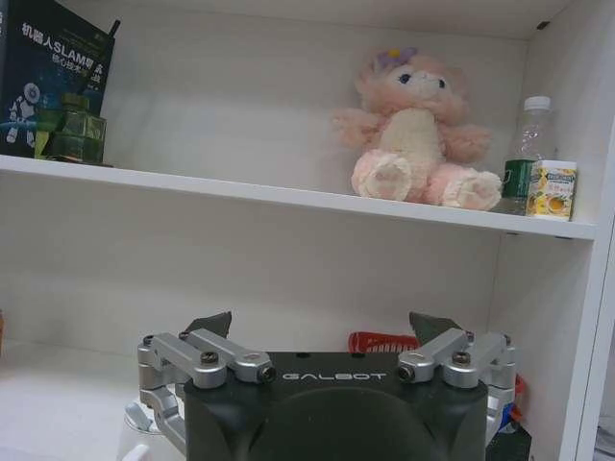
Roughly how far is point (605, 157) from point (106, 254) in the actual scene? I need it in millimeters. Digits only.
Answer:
803
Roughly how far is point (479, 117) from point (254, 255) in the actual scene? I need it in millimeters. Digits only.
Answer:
481
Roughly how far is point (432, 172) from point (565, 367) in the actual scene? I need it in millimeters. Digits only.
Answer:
302
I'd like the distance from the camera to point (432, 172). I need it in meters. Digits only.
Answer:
0.545
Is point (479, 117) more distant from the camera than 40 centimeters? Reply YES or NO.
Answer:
YES
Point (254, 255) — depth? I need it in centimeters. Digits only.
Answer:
70.8
